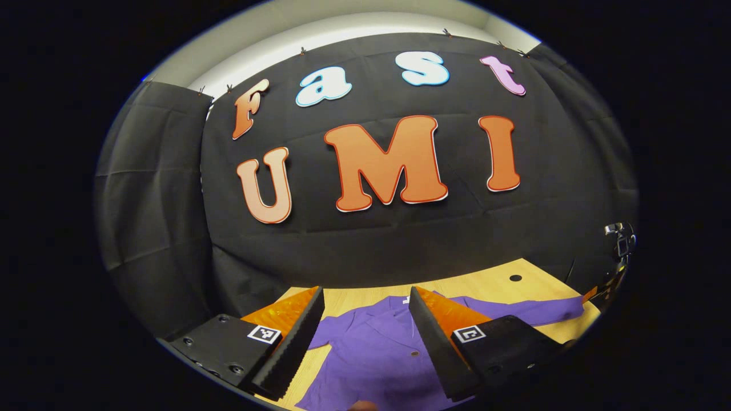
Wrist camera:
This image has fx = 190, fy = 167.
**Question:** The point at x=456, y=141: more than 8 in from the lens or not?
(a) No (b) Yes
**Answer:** b

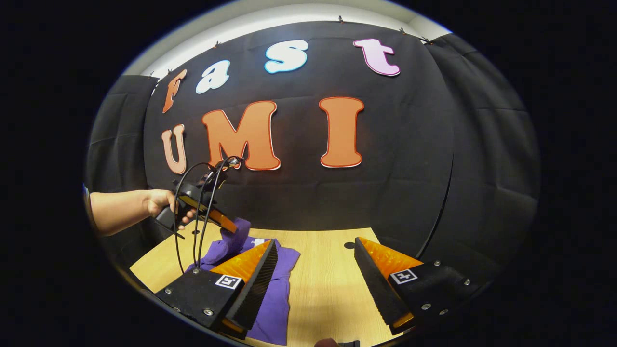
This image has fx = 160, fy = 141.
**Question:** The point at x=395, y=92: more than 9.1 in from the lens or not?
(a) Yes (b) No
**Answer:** a

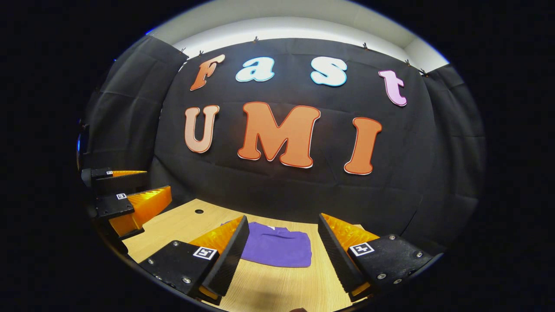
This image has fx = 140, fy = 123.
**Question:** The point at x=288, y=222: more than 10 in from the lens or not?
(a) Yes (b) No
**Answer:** a

